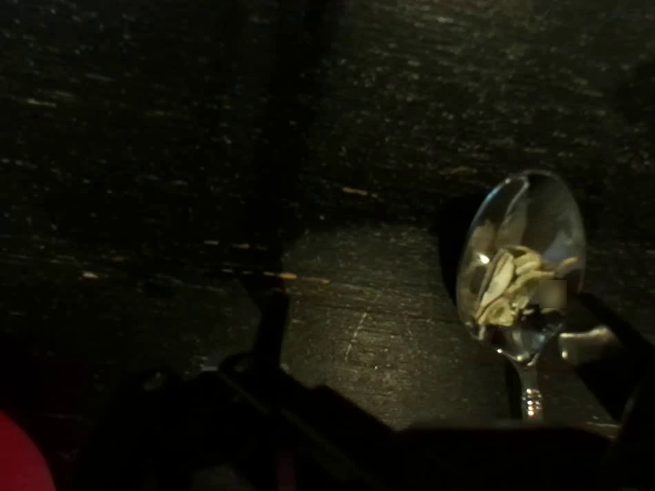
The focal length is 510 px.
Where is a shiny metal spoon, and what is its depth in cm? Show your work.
Position in the image: (522, 261)
Opposite edges: (458, 272), (565, 303)
Span in the image = sqrt((565 - 458)**2 + (303 - 272)**2) = 111 px
Actual span ~ 3.5 cm
Depth = focal length * actual span / span in the image = 510 * 3.5 / 111 = 16.1 cm
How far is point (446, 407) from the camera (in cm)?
18.7
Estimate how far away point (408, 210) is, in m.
0.165
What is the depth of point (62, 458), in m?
0.180
